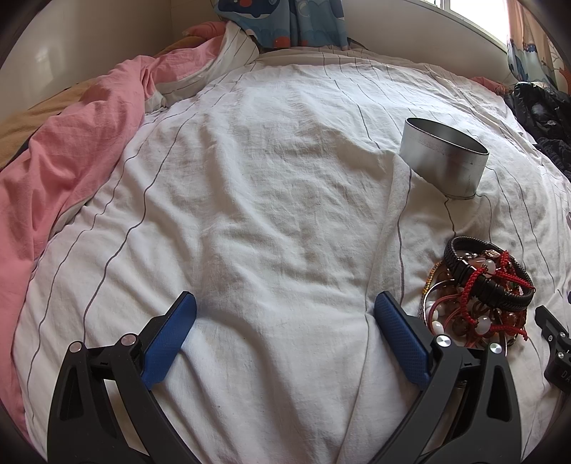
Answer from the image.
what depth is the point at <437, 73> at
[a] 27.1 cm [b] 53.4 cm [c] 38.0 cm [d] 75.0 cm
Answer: b
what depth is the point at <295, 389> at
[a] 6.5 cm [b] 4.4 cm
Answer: a
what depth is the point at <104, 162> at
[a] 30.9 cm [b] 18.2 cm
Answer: b
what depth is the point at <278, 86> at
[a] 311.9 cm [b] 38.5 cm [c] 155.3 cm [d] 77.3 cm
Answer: b
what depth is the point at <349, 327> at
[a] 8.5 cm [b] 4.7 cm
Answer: a
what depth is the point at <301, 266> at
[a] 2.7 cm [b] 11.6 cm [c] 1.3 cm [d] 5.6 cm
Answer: b
